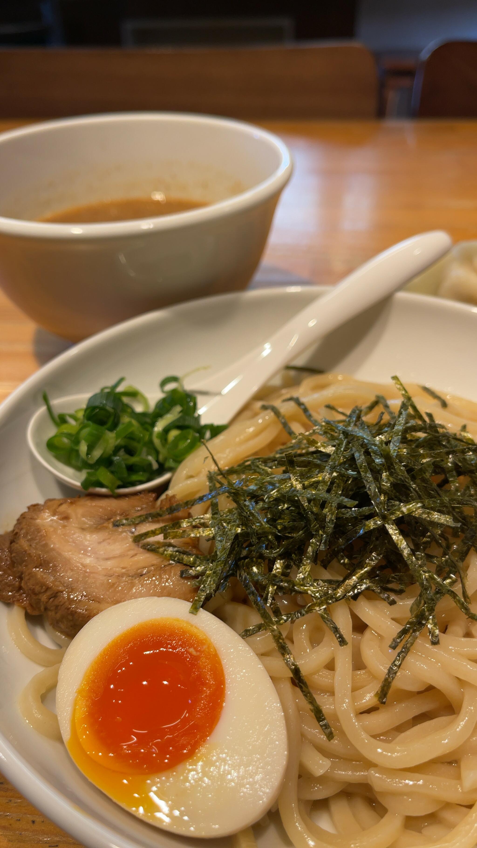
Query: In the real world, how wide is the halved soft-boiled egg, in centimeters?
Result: 4.2 cm
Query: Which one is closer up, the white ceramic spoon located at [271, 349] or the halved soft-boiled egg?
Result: the halved soft-boiled egg
